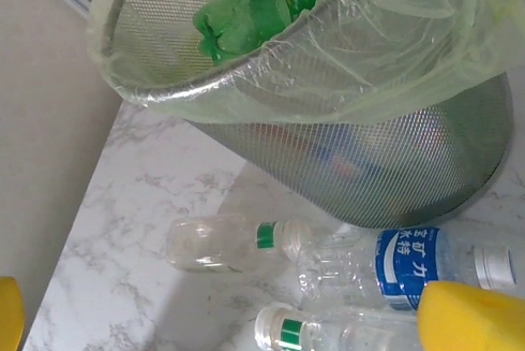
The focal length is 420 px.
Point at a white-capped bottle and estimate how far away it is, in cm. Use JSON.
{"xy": [212, 243], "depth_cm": 47.6}
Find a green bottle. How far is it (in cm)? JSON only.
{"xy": [236, 23], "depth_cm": 35.3}
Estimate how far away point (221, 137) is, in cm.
28.5
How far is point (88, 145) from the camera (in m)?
0.88
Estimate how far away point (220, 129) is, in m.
0.27
